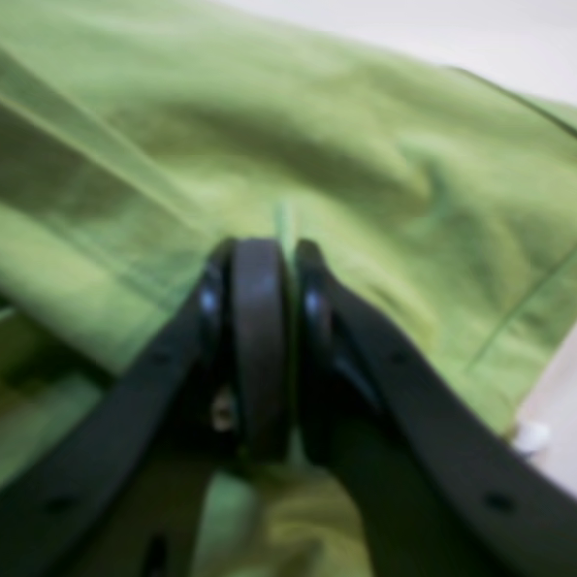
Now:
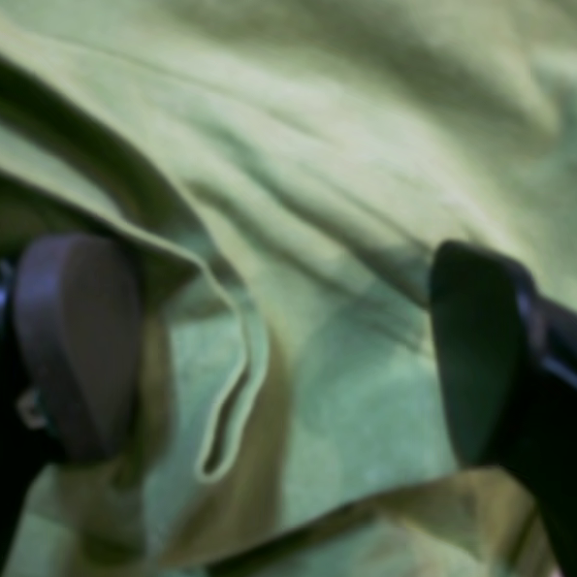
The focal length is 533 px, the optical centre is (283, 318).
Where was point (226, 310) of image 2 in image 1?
hidden
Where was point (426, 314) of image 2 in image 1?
hidden
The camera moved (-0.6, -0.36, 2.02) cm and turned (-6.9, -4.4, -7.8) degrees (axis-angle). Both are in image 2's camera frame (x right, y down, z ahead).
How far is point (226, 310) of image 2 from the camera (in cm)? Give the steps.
Match in image 1: hidden, so can't triangulate
Depth ≈ 9.5 cm
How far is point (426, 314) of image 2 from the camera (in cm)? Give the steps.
Match in image 1: hidden, so can't triangulate
Depth ≈ 9.8 cm
